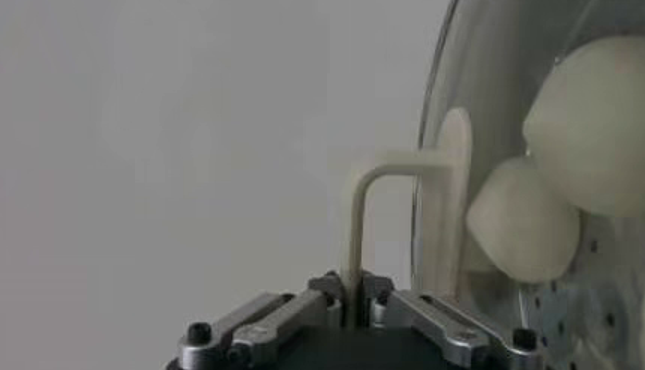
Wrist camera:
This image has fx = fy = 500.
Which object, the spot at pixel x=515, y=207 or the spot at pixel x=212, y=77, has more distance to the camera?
The spot at pixel x=212, y=77, by depth.
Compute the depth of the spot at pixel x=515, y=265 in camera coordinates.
26.9 centimetres, roughly.
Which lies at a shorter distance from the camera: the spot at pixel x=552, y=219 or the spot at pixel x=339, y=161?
The spot at pixel x=552, y=219 is closer to the camera.
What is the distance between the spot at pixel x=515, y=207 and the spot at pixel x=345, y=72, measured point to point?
About 24.8 centimetres, straight-line.
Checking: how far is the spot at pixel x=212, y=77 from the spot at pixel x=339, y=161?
Roughly 14.5 centimetres.
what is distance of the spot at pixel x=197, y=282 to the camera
Approximately 49.9 centimetres.
